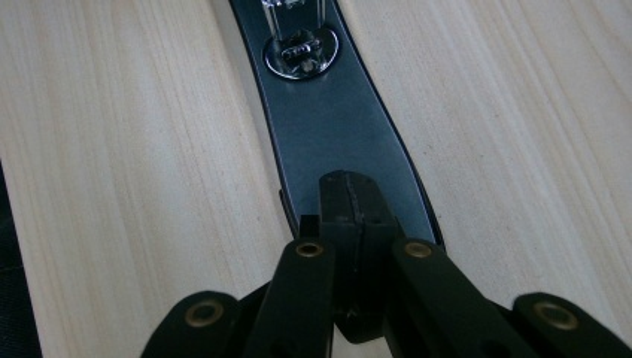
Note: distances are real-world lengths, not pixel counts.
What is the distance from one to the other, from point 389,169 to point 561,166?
0.237 feet

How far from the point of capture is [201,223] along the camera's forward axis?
0.130m

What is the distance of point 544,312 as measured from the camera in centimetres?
5.6

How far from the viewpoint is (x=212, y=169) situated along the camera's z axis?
0.133m

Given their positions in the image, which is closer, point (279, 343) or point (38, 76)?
point (279, 343)

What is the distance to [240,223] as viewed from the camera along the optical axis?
12.9 centimetres

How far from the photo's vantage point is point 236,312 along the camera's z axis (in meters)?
0.056

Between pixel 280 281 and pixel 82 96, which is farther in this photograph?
pixel 82 96

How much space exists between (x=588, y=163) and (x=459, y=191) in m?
0.052

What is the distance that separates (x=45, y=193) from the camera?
134 millimetres

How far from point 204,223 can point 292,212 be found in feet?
0.171

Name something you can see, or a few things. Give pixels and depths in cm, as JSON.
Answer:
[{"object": "round metal anvil", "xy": [303, 51], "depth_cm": 12.0}]

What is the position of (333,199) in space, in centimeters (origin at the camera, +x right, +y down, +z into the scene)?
(0.5, 0.5, 8.6)

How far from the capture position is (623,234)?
0.123 m

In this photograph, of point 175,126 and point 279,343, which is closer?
point 279,343

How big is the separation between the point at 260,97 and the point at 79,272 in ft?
0.330

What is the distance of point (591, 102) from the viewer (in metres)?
0.130

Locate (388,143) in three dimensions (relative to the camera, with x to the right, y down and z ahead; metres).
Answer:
(0.026, -0.012, 0.116)
